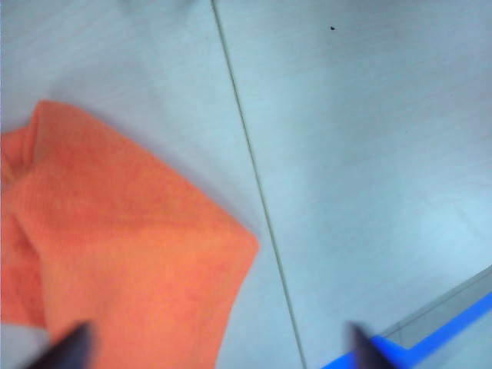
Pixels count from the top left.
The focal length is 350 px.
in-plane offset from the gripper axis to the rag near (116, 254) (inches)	left: 3.2 / down: 2.9
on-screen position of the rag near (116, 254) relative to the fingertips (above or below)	above
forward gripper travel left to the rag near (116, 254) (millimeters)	116
